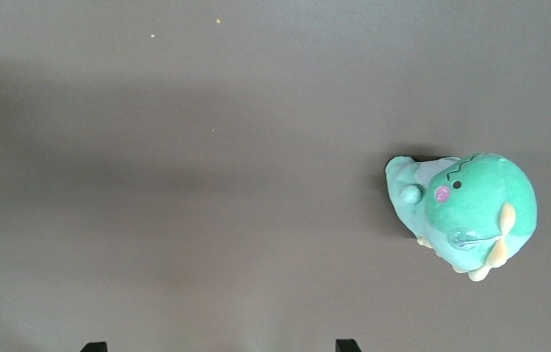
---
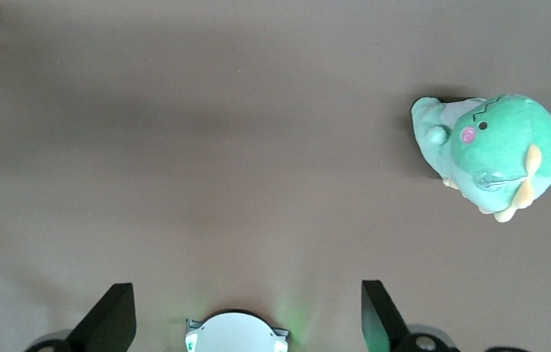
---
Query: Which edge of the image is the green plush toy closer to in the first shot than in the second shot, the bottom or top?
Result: Bottom.
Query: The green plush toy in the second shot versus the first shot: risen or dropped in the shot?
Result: Risen.
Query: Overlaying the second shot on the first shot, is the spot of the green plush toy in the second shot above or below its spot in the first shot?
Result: Above.
